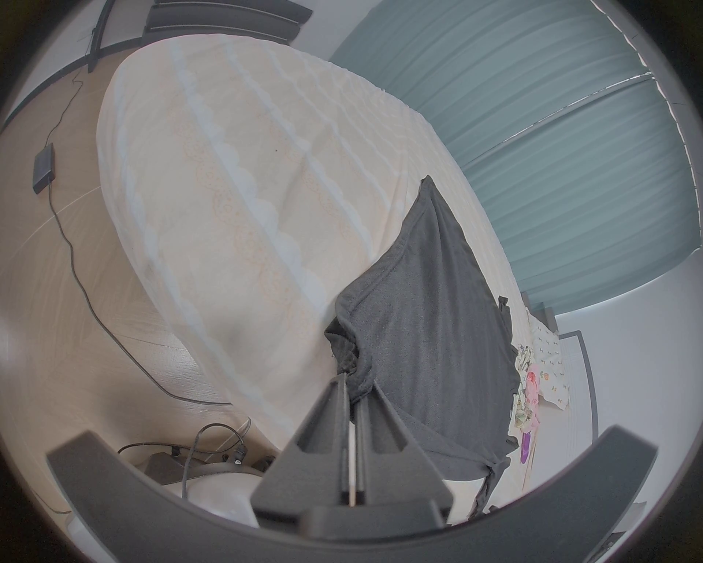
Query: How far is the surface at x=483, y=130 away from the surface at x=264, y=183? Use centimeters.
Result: 173.9 centimeters
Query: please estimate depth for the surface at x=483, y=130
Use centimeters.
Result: 100.0 centimeters
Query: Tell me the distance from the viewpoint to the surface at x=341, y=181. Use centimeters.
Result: 17.7 centimeters
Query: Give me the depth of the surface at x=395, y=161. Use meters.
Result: 0.285 meters
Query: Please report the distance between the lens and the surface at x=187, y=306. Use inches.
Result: 3.4 inches
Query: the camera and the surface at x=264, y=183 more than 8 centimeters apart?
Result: yes
